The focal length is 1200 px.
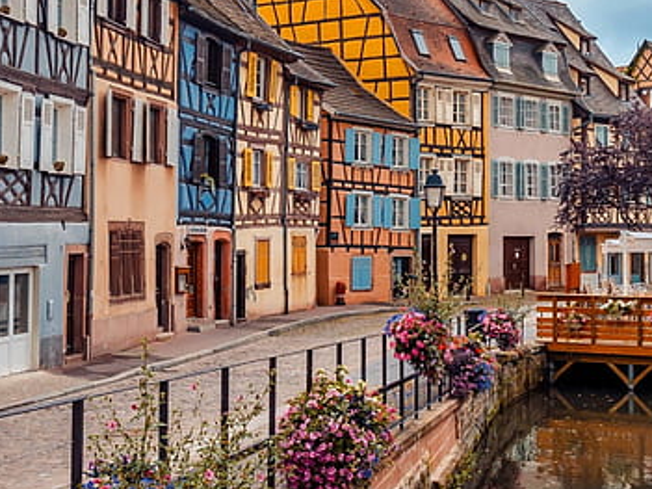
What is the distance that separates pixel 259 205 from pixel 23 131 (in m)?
13.5

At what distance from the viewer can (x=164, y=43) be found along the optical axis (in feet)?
83.0

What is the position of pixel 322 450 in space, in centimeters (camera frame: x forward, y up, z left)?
(942, -161, 3)

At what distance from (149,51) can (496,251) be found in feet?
77.0

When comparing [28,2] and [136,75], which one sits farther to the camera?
[136,75]

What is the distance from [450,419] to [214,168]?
14.0m

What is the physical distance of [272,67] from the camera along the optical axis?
107 ft

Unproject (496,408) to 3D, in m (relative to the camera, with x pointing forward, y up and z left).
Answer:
(22.50, -3.05, -3.19)

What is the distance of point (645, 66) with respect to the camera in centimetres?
6173

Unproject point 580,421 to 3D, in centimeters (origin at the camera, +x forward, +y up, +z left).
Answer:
(2336, -342, -493)

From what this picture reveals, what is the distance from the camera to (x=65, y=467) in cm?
674

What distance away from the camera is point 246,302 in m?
31.3

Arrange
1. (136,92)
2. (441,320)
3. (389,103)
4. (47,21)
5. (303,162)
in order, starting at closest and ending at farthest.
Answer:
(441,320) < (47,21) < (136,92) < (303,162) < (389,103)

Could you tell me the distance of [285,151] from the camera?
33926 millimetres

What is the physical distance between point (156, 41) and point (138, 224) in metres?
3.87

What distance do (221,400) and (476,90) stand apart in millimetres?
37133

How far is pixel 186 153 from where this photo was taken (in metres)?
27.4

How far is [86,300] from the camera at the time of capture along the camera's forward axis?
858 inches

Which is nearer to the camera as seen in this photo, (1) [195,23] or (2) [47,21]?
(2) [47,21]

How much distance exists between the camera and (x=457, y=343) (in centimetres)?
1732

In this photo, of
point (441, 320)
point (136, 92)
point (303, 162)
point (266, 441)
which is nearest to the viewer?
point (266, 441)

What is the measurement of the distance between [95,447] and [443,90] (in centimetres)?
3785

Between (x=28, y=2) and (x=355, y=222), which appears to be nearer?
(x=28, y=2)
